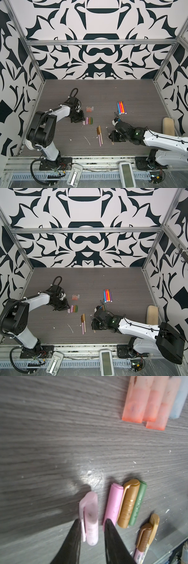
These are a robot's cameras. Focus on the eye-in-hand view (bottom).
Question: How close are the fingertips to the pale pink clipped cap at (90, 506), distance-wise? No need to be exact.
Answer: ~2 cm

